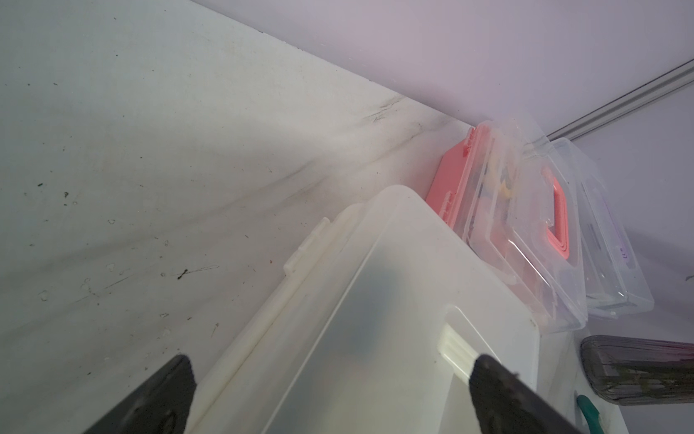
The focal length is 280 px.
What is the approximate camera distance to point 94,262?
17.6cm

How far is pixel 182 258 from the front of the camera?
20.6 cm

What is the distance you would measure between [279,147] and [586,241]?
16.40 inches

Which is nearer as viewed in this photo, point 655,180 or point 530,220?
point 530,220

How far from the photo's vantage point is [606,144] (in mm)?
646

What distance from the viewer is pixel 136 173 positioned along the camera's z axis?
20.7 cm

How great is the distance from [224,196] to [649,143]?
82.1 centimetres

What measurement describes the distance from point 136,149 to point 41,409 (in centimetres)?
16.1

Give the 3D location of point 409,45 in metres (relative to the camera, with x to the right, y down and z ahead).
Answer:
(0.090, -0.237, 0.411)

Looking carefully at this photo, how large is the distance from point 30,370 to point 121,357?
0.040m

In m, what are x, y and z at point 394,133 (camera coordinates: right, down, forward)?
(0.070, -0.118, 0.421)

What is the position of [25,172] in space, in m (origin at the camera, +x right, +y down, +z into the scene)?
(-0.206, -0.027, 0.170)

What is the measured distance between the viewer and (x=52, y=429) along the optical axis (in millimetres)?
145

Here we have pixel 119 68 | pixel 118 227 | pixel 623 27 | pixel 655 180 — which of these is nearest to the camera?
pixel 118 227

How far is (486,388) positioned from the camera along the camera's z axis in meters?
0.089

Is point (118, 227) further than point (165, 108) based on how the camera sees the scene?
No

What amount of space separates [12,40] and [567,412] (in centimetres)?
74.0

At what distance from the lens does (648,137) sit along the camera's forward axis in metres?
0.598

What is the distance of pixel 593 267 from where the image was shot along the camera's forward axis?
372 millimetres

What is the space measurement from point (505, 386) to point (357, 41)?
0.414 metres

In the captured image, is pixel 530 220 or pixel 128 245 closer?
pixel 128 245

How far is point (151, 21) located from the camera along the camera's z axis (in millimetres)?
254

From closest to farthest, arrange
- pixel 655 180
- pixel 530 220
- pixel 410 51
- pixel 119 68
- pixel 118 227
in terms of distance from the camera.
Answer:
1. pixel 118 227
2. pixel 119 68
3. pixel 530 220
4. pixel 410 51
5. pixel 655 180
